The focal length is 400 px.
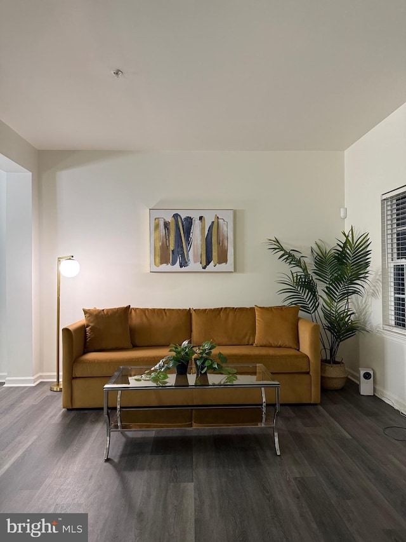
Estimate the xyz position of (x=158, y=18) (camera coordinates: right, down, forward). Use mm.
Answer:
(-257, -1453, 2285)

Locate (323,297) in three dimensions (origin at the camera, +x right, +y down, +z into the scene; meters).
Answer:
(1.46, 0.31, 4.81)

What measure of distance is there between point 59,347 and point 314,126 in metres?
3.75

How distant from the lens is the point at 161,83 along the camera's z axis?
3090 mm

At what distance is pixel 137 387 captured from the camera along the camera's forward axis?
2715 mm

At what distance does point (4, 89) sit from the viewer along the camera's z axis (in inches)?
124

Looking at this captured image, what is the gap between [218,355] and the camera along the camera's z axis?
3.11m

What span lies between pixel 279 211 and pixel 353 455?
291 cm

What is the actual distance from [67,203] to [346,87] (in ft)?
10.6

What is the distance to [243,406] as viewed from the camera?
9.91 ft

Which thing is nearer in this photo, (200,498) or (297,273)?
(200,498)

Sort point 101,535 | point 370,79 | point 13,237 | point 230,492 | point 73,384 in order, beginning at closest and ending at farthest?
point 101,535, point 230,492, point 370,79, point 73,384, point 13,237

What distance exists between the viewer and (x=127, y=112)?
3.63 m

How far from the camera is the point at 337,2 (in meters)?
2.16

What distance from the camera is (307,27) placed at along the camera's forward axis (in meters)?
2.37

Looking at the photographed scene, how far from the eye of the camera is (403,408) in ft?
11.6

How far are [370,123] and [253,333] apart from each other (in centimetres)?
246

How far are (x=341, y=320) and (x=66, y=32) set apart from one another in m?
3.53

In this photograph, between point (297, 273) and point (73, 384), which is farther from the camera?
point (297, 273)

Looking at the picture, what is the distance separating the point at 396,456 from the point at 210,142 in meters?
3.48

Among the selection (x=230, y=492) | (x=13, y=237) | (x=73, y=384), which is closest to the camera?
(x=230, y=492)

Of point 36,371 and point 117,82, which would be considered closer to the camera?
point 117,82

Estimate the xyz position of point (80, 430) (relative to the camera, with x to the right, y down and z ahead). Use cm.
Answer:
(-99, 128, 320)
